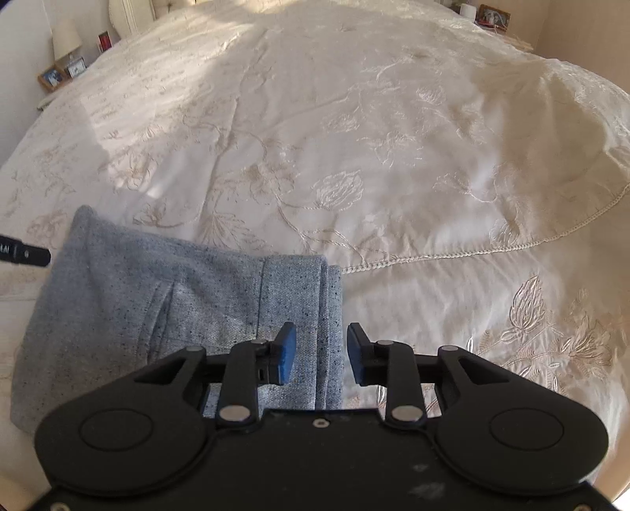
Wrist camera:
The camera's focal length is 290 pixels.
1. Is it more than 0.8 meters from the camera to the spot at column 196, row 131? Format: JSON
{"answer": false}
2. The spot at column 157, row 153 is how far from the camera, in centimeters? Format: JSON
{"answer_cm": 34.6}
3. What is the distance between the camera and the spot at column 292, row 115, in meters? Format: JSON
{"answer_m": 0.383}
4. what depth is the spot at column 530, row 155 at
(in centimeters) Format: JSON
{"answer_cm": 32.2}
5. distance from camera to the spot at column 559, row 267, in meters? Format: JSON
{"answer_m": 0.239}
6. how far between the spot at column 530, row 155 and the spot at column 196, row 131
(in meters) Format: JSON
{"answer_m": 0.485}
